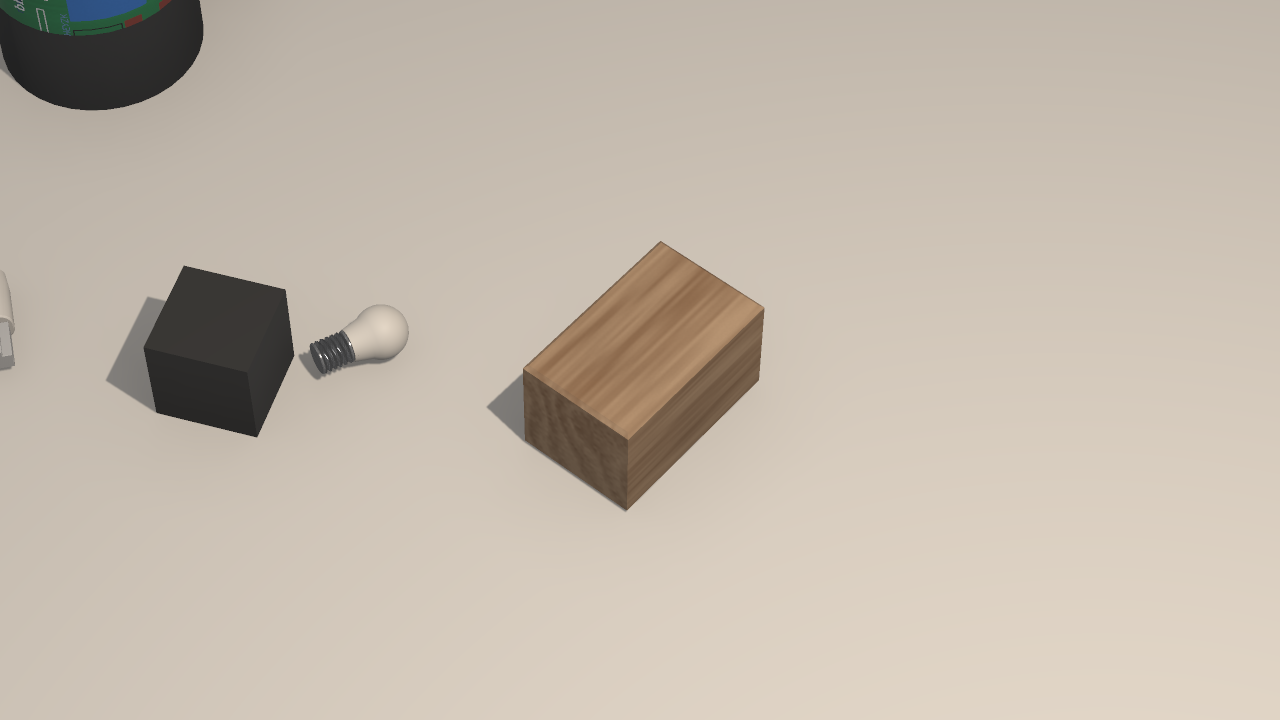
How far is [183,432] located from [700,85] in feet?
0.79

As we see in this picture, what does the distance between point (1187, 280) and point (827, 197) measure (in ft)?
0.43

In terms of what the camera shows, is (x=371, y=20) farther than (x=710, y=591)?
Yes

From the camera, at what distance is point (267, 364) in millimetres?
979

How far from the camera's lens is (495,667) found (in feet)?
3.06

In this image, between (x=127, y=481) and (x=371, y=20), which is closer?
(x=127, y=481)

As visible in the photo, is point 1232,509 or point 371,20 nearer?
point 1232,509

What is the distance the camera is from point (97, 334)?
1013mm

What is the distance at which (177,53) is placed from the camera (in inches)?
42.41

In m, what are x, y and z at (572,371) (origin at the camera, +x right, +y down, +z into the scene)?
(-0.022, 0.004, 0.951)

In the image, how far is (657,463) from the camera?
96.8cm

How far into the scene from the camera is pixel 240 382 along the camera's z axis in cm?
96.3

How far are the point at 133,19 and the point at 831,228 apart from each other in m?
0.26

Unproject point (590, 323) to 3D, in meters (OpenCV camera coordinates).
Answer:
(-0.016, -0.012, 0.964)

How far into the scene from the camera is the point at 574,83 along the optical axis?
3.571 feet

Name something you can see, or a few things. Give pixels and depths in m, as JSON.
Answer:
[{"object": "block", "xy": [642, 374], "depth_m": 0.951}]

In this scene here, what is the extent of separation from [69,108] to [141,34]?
0.149ft

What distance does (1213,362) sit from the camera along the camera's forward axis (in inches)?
39.84
